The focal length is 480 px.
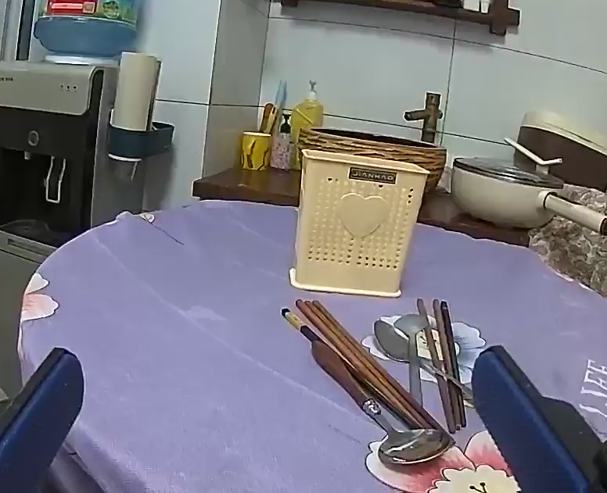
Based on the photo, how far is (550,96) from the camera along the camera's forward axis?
4.316 ft

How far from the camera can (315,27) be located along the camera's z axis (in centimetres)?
140.4

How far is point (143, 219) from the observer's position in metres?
0.709

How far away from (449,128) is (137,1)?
3.183ft

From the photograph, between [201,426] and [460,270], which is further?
[460,270]

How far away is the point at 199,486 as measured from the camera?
0.246 metres

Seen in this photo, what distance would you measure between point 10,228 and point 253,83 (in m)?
0.833

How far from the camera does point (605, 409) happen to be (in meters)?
0.339

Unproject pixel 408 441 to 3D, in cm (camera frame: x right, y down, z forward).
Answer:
(7.0, 13.0, 29.5)

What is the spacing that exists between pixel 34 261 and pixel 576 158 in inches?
54.71

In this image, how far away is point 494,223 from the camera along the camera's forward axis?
103.6cm

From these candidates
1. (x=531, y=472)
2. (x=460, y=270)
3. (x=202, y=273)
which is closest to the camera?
(x=531, y=472)

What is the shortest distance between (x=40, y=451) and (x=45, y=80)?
3.336ft

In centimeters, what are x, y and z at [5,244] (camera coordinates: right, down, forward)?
(-72.4, 0.7, 101.1)

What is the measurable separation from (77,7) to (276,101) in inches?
27.44

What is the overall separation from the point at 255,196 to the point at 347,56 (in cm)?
61.8

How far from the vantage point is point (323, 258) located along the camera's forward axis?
550mm

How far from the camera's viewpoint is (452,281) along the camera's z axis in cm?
63.3

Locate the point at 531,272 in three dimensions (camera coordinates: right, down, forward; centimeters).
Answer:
(34.6, 4.3, 67.2)

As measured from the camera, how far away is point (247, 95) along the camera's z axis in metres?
1.384

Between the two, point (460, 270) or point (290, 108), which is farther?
point (290, 108)

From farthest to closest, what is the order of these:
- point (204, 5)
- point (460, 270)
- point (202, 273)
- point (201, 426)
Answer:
1. point (204, 5)
2. point (460, 270)
3. point (202, 273)
4. point (201, 426)

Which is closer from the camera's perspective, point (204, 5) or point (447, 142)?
point (204, 5)
